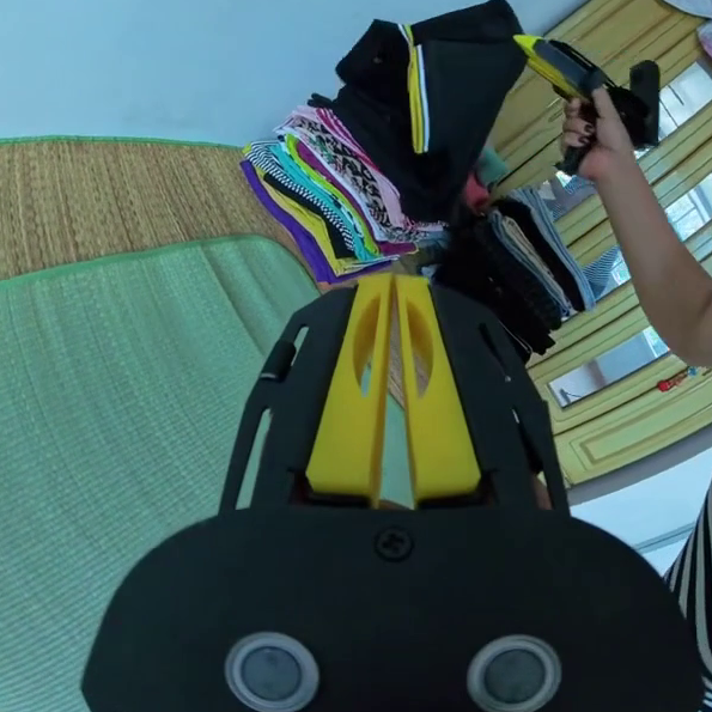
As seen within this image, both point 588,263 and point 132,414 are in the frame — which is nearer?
point 132,414

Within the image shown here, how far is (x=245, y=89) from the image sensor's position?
1.770 ft

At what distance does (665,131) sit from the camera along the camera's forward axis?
699 millimetres

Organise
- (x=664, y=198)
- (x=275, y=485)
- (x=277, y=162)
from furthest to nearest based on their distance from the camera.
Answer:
(x=664, y=198), (x=277, y=162), (x=275, y=485)

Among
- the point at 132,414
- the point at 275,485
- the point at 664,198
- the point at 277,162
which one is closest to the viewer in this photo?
the point at 275,485

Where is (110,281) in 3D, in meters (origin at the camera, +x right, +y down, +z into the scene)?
(-0.351, -0.086, 0.402)

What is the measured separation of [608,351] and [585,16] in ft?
4.63

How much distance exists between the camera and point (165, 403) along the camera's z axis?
41.0 cm

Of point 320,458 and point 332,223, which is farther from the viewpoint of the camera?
point 332,223

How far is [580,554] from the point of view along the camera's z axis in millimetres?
46

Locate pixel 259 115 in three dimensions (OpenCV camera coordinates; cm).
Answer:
(-24.5, -54.1, 63.4)

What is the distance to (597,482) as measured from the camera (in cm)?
143.5

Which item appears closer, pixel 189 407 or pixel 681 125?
pixel 189 407

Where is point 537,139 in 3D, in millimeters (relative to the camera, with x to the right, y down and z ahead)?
(683, -800, 965)

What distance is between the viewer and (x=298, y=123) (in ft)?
1.95

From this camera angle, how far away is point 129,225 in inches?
17.71

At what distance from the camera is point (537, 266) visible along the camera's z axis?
2.723 ft

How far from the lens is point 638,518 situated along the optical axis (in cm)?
131.9

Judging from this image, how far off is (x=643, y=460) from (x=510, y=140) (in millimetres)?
1658

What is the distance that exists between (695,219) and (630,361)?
665mm

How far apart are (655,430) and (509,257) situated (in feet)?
3.94

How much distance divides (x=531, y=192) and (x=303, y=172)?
0.66 meters

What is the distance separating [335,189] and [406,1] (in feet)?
1.66
